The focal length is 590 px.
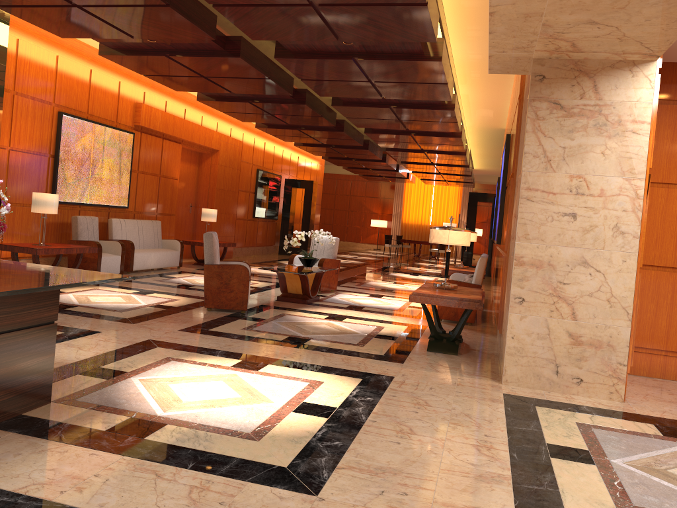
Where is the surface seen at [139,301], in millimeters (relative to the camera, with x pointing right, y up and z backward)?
(-2524, -907, -7442)

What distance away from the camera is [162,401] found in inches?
147

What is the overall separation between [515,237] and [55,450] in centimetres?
370

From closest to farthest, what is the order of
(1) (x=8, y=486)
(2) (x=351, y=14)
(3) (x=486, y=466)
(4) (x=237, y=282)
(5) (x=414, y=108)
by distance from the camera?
(1) (x=8, y=486)
(3) (x=486, y=466)
(2) (x=351, y=14)
(4) (x=237, y=282)
(5) (x=414, y=108)

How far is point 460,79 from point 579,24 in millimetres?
7457

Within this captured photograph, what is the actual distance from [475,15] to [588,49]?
372 centimetres

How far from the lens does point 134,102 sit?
1118cm

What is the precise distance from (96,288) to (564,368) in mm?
6335

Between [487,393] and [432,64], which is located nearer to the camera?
[487,393]

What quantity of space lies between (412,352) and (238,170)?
10767mm

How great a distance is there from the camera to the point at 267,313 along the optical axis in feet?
24.4

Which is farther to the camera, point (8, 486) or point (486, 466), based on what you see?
point (486, 466)

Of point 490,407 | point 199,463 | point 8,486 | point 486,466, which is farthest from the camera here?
point 490,407

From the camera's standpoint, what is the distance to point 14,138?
846 cm

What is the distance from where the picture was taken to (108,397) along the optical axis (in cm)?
371

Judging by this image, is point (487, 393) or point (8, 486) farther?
point (487, 393)

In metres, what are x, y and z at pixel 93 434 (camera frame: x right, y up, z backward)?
(-1.29, -1.08, -3.09)

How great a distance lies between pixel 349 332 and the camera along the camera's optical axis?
665cm

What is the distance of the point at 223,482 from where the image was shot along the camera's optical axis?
2.68 metres

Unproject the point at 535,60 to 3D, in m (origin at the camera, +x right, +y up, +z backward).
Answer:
(1.64, 1.41, -4.87)

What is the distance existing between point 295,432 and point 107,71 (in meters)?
8.90

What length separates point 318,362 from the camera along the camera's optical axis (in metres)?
5.12

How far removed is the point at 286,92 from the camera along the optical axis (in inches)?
379
